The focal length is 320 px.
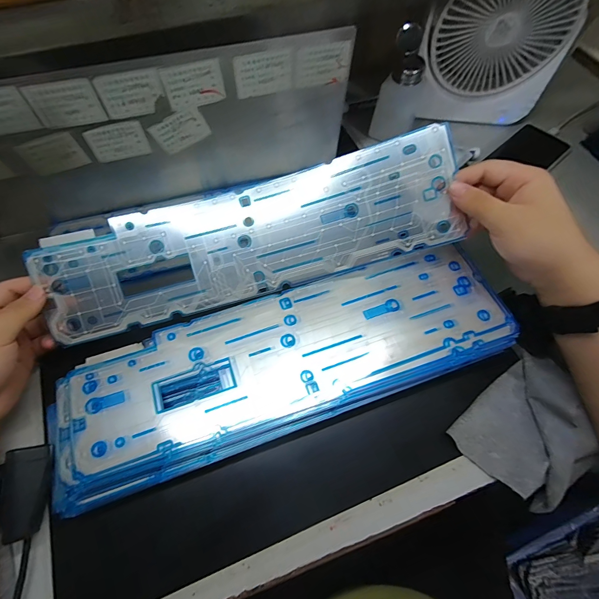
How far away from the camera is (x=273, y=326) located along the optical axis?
31.5 cm

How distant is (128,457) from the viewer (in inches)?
10.04

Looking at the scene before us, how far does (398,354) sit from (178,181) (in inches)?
13.86

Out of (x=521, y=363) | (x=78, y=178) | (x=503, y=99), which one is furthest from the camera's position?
(x=503, y=99)

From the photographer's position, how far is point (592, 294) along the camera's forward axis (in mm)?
274

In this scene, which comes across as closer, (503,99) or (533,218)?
(533,218)

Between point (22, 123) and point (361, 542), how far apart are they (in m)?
0.503

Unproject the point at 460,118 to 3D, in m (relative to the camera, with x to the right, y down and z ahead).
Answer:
(0.257, -0.289, 0.537)

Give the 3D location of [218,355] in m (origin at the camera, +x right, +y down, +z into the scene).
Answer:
(-0.078, 0.054, 0.299)

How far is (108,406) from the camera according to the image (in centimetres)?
27.3

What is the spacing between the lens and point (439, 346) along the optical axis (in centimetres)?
31.2

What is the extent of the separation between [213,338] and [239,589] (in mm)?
209

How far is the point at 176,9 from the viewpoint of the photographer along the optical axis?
23.1 cm

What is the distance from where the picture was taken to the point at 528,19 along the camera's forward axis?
0.424 meters

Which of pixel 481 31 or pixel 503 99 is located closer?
pixel 481 31

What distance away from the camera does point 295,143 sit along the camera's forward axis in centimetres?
44.4

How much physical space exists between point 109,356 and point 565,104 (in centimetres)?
86.3

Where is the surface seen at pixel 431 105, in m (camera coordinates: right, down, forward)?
(0.204, -0.299, 0.518)

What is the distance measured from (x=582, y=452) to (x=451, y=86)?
50.7 cm

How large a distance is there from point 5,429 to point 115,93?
335mm

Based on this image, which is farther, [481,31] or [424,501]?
[481,31]

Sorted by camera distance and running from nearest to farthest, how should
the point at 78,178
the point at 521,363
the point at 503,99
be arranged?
1. the point at 521,363
2. the point at 78,178
3. the point at 503,99

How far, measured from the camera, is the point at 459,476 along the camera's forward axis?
0.961 feet
